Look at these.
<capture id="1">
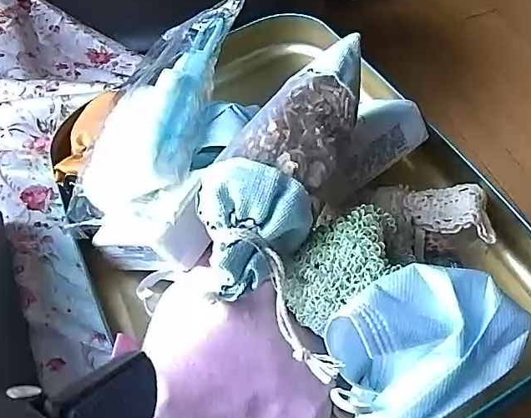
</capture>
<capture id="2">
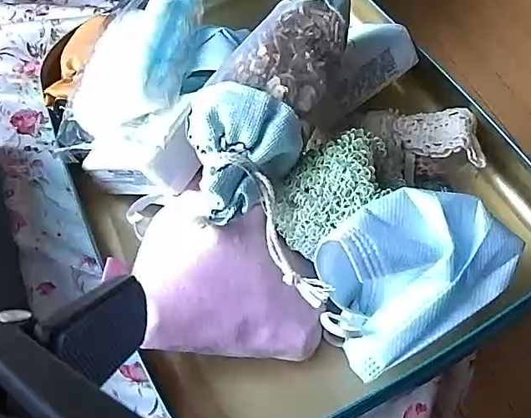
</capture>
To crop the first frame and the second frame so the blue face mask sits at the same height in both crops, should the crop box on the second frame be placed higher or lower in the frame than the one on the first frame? higher
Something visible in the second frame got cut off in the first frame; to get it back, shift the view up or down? down
